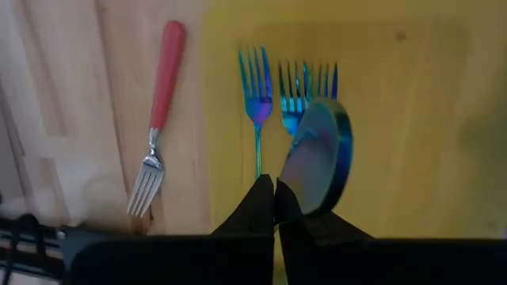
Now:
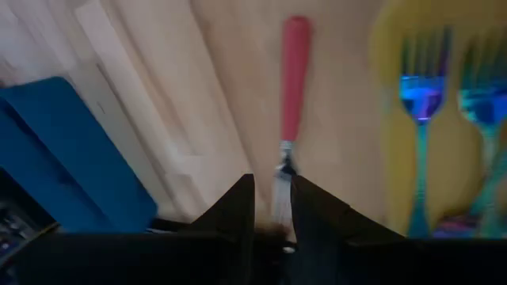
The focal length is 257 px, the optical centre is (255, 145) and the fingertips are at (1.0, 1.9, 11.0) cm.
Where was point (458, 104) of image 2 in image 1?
[280, 114]
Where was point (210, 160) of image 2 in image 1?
[78, 142]
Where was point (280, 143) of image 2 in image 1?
[149, 130]
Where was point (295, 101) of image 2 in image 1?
[165, 91]
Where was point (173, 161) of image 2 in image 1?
[37, 141]
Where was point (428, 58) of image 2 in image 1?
[257, 71]
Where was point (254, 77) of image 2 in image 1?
[137, 65]
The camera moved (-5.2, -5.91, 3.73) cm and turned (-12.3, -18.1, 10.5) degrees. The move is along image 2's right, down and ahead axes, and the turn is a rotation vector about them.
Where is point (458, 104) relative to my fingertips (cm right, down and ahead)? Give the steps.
Match in image 1: (280, 114)
Lens distortion: small
Without the rotation = (280, 114) rotated by (12.3, 18.1, -10.5) degrees = (359, 37)
Parallax in x = 359 - 458 = -99 px
Pixels from centre = 359 - 255 = 104 px
Depth = (focal length · move right - pixels from centre · move ahead) / parallax = (257 · (-5.2) - 104 · 3.73) / (-99) = (-1336.4 - 387.92) / (-99) = -1724.32 / (-99) = 17.4 cm
Right of the camera ≈ 13.9 cm
Down from the camera ≈ -2.8 cm
From the fingertips = (right, down, depth) - fingertips = (13.9, -2.8, 17.4) - (1.0, 1.9, 11.0) = (12.9, -4.7, 6.4) cm
Between the fingers? no
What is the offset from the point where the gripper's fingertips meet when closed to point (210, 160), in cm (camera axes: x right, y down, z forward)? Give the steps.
Match in image 1: (78, 142)
Lens distortion: small
Without the rotation = (78, 142) rotated by (12.3, 18.1, -10.5) degrees = (175, 112)
Parallax in y = 112 - 160 = -48 px
Pixels from centre = 112 - 145 = -33 px
Depth = (focal length · move down - pixels from centre · move ahead) / parallax = (257 · (-5.91) - (-33) · 3.73) / (-48) = (-1518.87 - (-123.09)) / (-48) = -1395.78 / (-48) = 29.1 cm
Right of the camera = (x - centre x) · depth / focal length = (210 - 255) · 29.1 / 257 = -5.1 cm
Down from the camera = (y - centre y) · depth / focal length = (160 - 145) · 29.1 / 257 = 1.7 cm
From the fingertips = (right, down, depth) - fingertips = (-5.1, 1.7, 29.1) - (1.0, 1.9, 11.0) = (-6.1, -0.2, 18.1) cm
Between the fingers? no
